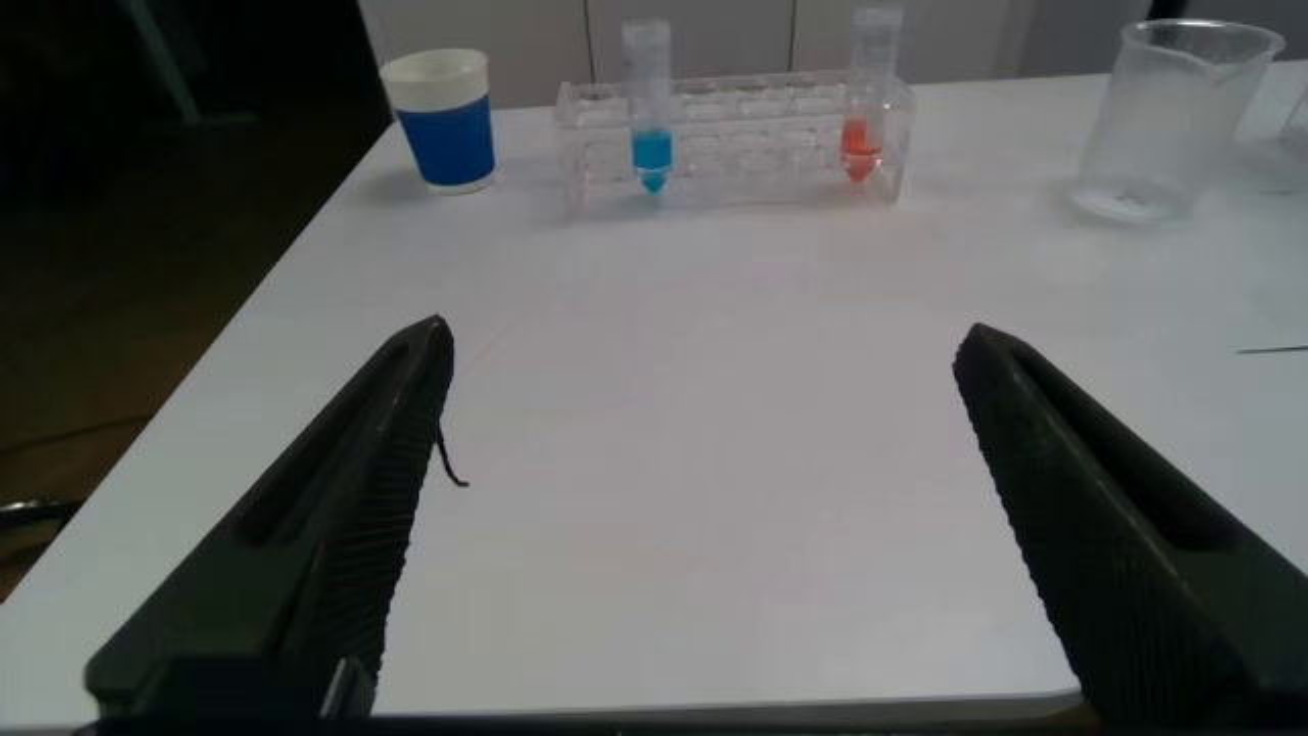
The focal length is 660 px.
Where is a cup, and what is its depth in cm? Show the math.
Position in the image: (438, 82)
Endpoints: (433, 52), (442, 192)
Size in pixels = √((442 − 433)² + (192 − 52)²) = 140 px
Actual size ≈ 10.5 cm
Depth = focal length × actual size / size in pixels = 660 × 10.5 / 140 = 49.5 cm
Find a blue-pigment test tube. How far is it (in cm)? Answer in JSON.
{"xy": [646, 33], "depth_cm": 41.4}
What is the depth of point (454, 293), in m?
0.413
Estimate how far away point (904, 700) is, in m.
0.212
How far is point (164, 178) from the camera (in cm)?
254.6
